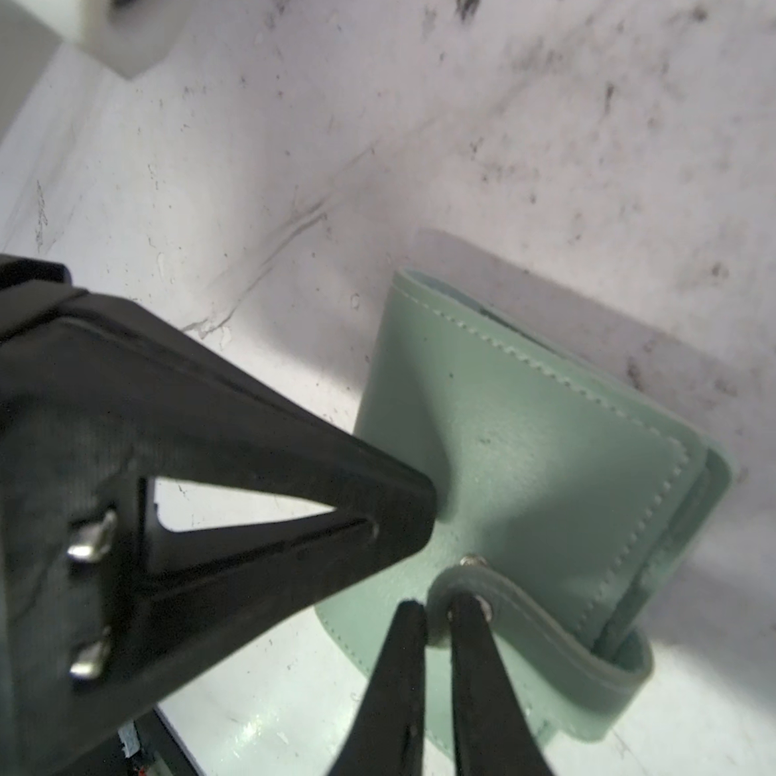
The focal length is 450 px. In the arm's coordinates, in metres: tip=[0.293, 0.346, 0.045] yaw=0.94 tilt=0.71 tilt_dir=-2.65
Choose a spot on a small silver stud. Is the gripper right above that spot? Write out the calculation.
Small silver stud: pixel (467, 562)
Spot straight below the gripper: (497, 561)
Offset right in the image ~ 0.000 m
Offset up in the image ~ 0.007 m
Image right, in the arm's axes = (cos(yaw), sin(yaw)) = (cos(0.94), sin(0.94)) = (0.590, 0.808)
Image up, in the arm's axes = (-sin(yaw), cos(yaw)) = (-0.808, 0.590)
Move = offset right * image right + offset up * image up = 0.000 * (0.590, 0.808) + 0.007 * (-0.808, 0.590) = (-0.006, 0.004) m
Goal = tip + move = (0.293, 0.346) + (-0.006, 0.004) = (0.287, 0.350) m
Distance to move = sqrt((-0.006)**2 + 0.004**2) = 0.007 m
Lined up (within 0.02 m)? 0.007 < 0.02, so yes
